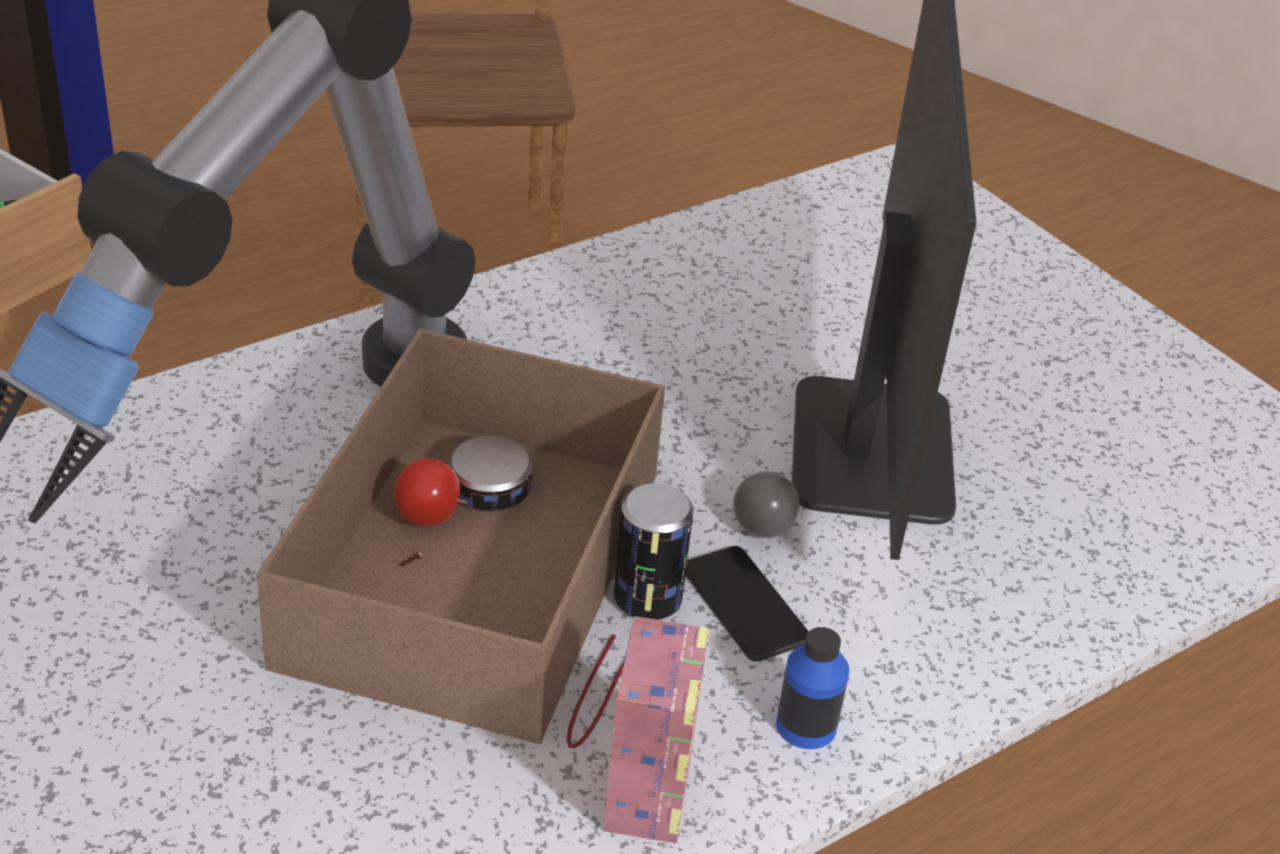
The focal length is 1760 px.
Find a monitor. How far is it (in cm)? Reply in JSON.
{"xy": [902, 318], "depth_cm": 170.8}
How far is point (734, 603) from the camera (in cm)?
167.4
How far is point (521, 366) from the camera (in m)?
1.77
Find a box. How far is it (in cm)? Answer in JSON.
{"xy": [654, 729], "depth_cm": 137.7}
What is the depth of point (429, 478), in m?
1.69
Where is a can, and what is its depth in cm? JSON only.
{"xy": [492, 473], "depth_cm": 174.8}
